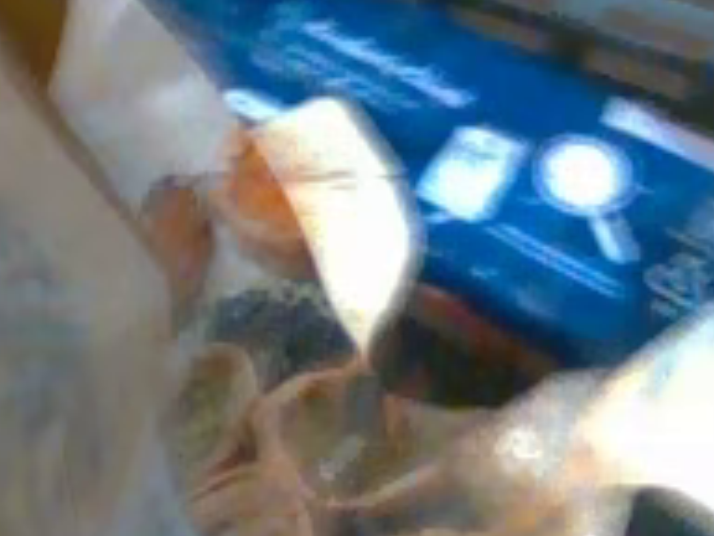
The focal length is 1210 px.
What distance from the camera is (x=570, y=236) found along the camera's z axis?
0.286 meters

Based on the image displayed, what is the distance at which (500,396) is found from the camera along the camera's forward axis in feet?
1.044

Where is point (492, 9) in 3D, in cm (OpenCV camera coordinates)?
(3.3, -6.6, 31.9)

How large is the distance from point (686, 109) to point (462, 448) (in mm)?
103

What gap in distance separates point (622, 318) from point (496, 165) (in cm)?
4.2

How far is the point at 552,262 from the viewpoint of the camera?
0.936ft

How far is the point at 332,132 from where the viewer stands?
0.966 feet

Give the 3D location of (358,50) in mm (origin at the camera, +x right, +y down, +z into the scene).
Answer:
(0, -53, 300)

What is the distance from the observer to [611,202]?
0.287m

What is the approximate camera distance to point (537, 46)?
0.325 m

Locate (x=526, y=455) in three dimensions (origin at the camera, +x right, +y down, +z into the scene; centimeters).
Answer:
(3.4, 4.0, 28.7)

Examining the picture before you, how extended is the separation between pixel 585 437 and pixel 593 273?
0.036 meters

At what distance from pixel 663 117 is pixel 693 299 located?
4.2 cm

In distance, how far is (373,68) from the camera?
298 mm

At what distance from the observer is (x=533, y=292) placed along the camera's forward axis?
0.942 feet

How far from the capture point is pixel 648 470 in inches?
10.36
